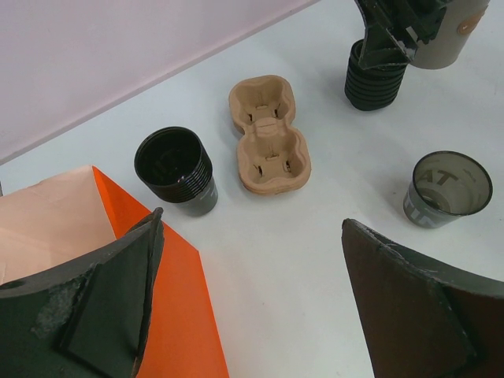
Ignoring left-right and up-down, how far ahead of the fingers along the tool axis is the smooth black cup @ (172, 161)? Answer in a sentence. The smooth black cup @ (172, 161) lies ahead of the gripper tips, along the gripper axis, by 229mm.
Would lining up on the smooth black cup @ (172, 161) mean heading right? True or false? False
